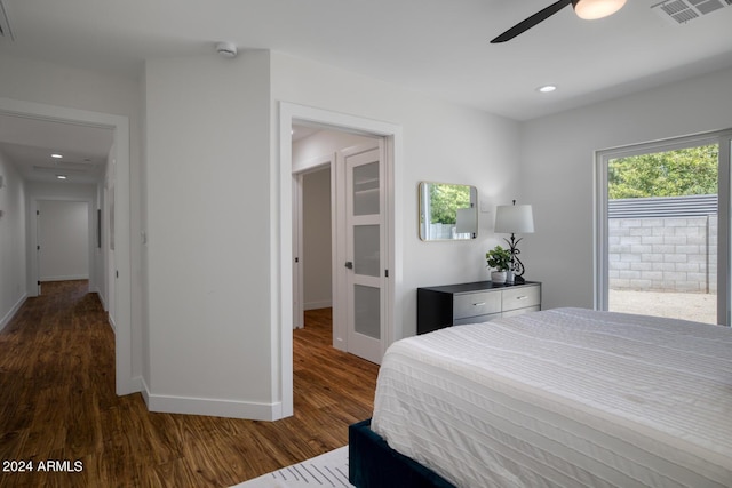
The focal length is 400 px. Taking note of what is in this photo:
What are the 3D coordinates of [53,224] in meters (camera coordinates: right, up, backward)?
(-8.12, 0.50, -10.42)

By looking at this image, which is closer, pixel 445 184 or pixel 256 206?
pixel 256 206

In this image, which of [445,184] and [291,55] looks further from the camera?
[445,184]

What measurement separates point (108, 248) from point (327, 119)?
16.8ft

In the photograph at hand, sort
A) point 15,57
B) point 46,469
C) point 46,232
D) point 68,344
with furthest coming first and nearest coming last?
point 46,232, point 68,344, point 15,57, point 46,469

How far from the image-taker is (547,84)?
3.33m

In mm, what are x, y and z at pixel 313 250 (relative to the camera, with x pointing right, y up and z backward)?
(-884, -117, -6816)

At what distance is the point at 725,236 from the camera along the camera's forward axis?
3145 millimetres

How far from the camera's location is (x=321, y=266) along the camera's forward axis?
691 cm

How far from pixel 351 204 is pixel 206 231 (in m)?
1.68

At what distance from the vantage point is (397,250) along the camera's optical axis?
3428 millimetres

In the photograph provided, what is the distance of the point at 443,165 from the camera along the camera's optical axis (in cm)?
376

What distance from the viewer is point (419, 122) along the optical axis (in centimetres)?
357

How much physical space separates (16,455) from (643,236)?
190 inches

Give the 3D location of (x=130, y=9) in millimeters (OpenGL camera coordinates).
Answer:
(-1276, 1272, -2178)

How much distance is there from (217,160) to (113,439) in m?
1.84

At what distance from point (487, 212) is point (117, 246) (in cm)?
334

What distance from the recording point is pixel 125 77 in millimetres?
3057

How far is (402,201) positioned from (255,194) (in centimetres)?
129

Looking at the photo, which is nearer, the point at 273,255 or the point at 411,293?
the point at 273,255

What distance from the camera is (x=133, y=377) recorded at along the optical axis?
10.3ft

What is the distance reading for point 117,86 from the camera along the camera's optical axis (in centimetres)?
306

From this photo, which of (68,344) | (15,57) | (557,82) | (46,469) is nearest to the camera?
(46,469)
